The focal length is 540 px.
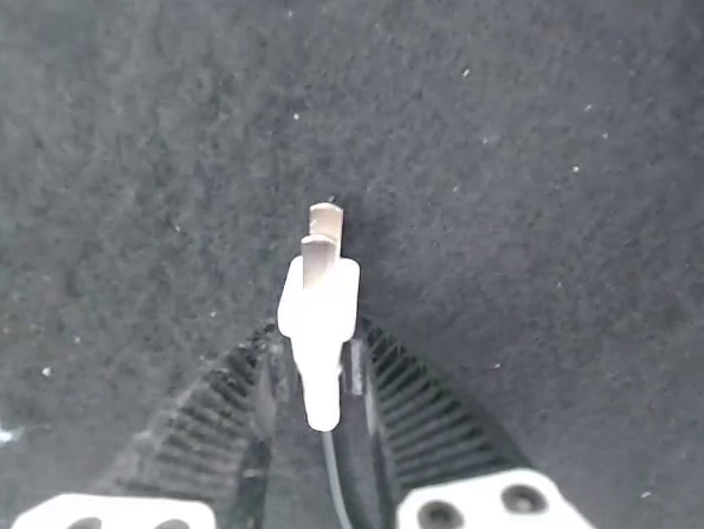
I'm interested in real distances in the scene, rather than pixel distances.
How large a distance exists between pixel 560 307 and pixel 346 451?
0.059 meters

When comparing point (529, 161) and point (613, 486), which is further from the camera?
point (613, 486)

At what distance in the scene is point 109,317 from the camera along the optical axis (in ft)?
0.374

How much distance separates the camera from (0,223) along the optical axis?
0.106 m

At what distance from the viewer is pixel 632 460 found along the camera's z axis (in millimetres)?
133

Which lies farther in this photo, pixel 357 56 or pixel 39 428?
pixel 39 428

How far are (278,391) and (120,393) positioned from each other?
0.124ft

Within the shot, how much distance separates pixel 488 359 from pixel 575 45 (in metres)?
0.066

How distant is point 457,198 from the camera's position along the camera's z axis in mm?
108

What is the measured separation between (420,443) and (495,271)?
42 mm

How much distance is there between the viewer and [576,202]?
11.0 centimetres

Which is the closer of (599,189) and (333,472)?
(599,189)

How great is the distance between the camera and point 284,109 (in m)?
0.101

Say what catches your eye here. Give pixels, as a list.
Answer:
- white two-prong plug (317, 292)

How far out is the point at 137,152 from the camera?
0.336 ft

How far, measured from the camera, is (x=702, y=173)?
0.109m

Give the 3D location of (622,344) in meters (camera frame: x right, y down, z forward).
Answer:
(0.061, 0.018, 0.122)

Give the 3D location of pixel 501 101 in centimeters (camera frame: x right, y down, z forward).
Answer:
(2.8, -3.1, 10.2)
